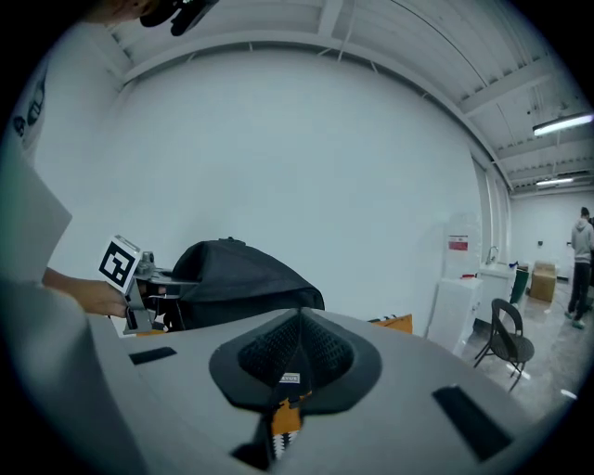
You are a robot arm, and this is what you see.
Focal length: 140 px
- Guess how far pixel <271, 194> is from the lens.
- 69.2 centimeters
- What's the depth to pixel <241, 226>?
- 67.1 centimeters
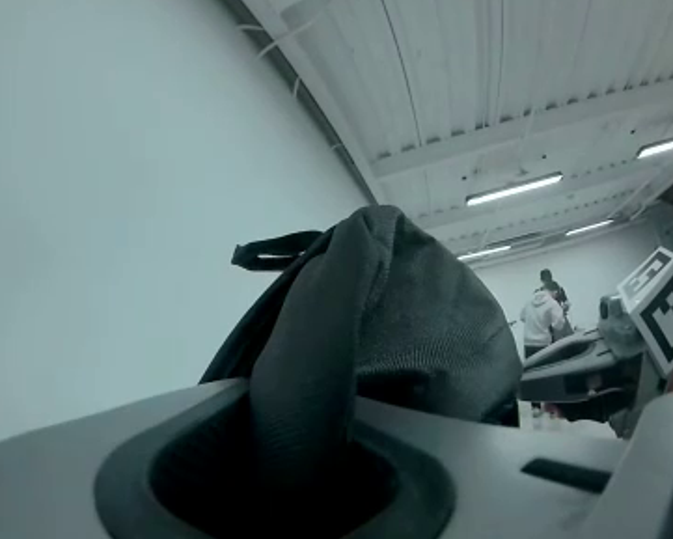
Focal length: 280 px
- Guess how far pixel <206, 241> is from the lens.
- 68.1 centimeters
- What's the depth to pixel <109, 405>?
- 35.8 centimeters
